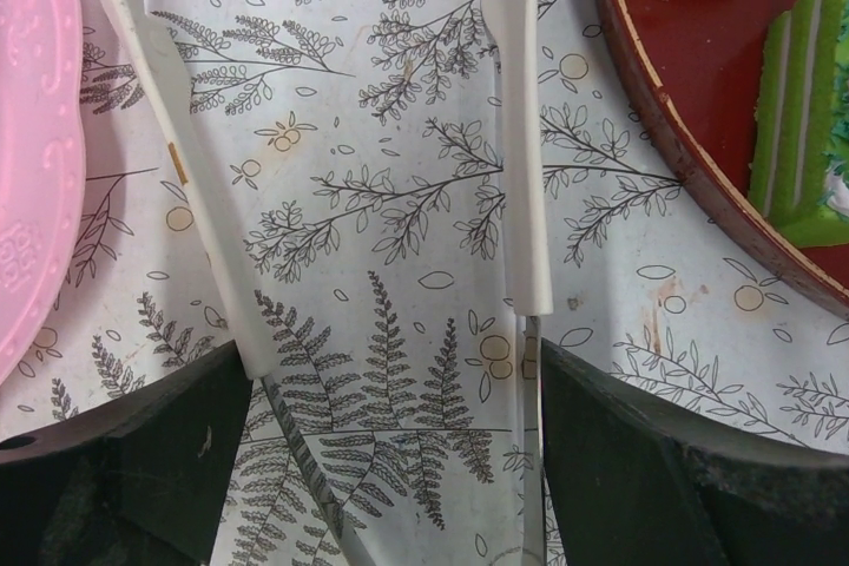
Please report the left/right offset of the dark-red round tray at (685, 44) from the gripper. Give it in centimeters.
9.3cm to the right
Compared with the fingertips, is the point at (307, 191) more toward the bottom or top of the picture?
top
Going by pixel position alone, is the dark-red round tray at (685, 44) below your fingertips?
no
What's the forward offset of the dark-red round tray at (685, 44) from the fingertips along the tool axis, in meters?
0.079m
